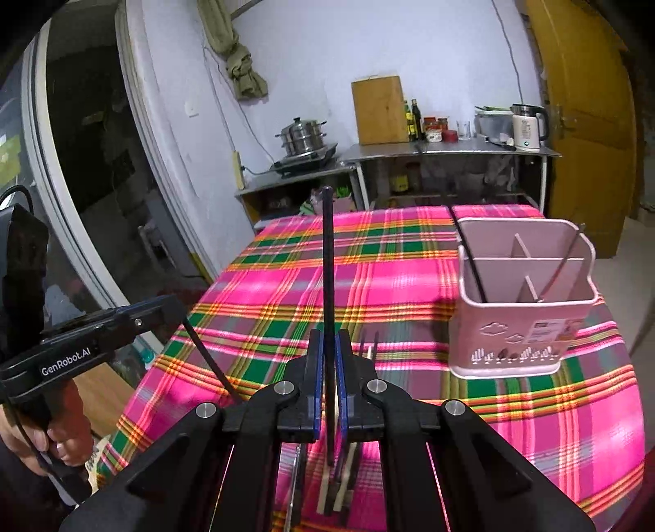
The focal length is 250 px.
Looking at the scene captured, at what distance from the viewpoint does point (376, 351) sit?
0.292 m

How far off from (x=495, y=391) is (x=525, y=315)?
0.098m

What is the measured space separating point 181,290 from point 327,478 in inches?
86.26

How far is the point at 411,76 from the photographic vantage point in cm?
110.0

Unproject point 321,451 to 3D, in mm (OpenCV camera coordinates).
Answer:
(-5, 177, 207)

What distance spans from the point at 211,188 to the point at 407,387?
4.463 ft

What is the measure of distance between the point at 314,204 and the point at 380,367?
1200 mm

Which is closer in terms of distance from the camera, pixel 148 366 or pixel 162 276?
pixel 148 366

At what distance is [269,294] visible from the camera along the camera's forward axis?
441 millimetres

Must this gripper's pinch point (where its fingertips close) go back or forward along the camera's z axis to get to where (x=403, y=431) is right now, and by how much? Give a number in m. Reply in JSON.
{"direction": "back", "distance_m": 0.072}

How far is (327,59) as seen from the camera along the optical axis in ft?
3.815

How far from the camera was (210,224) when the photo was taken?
1280 millimetres

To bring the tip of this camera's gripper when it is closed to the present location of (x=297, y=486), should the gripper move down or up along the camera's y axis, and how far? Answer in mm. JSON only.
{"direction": "down", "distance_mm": 168}

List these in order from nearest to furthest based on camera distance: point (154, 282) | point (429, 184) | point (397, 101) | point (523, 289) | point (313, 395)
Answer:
1. point (313, 395)
2. point (523, 289)
3. point (397, 101)
4. point (429, 184)
5. point (154, 282)

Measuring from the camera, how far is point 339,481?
17.6cm

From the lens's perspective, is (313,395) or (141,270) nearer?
(313,395)

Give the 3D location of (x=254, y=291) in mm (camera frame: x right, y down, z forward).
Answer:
(-136, 30, 463)

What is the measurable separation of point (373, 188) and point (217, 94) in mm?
1158

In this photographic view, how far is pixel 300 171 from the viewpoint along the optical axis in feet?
4.198

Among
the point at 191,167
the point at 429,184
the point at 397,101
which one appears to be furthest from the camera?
the point at 429,184

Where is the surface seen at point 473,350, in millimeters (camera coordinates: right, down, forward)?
(141, 72, 205)

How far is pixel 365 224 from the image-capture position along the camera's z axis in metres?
0.577

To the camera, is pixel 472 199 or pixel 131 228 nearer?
pixel 472 199

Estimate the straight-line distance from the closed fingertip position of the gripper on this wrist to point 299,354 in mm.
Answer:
206

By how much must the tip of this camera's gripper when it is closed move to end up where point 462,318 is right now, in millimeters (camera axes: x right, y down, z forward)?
(119, 2, 68)

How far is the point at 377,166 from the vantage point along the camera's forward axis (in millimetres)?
1387

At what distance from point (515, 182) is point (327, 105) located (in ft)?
4.283
